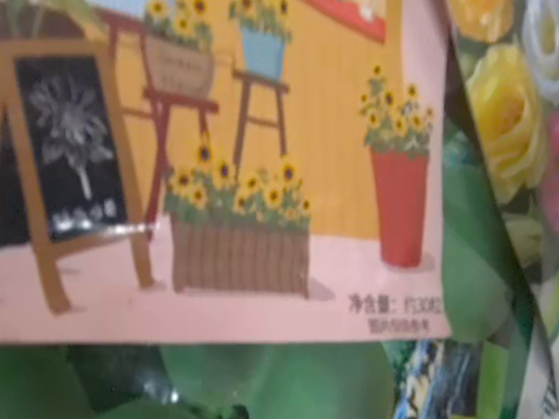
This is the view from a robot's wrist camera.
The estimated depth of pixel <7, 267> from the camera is 0.080 meters.
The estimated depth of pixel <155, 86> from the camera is 0.096 meters.
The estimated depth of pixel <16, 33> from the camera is 0.086 meters.
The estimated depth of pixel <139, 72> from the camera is 0.095 meters.
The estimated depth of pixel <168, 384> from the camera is 0.098 meters.
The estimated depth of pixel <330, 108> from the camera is 0.121 meters.
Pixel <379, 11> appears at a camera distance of 0.133 meters.
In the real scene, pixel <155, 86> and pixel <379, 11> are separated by 0.059 meters, point to point.
